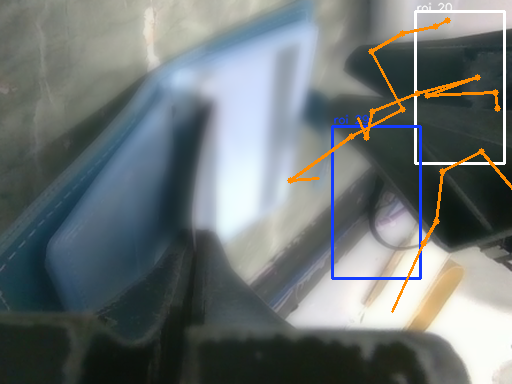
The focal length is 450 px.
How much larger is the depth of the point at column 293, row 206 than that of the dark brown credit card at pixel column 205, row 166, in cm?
That's about 13.3 centimetres.

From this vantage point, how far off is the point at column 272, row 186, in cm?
Somewhere near 21.0 centimetres.

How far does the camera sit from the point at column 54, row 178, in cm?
It's 12.2 centimetres away.

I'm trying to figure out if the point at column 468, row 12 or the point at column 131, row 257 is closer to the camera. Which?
The closer one is the point at column 131, row 257.

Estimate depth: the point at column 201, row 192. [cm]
Depth: 16.1 centimetres.

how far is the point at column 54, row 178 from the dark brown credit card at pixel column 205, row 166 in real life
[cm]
~5.3 centimetres

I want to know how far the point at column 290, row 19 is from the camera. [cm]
It's 17.3 centimetres away.

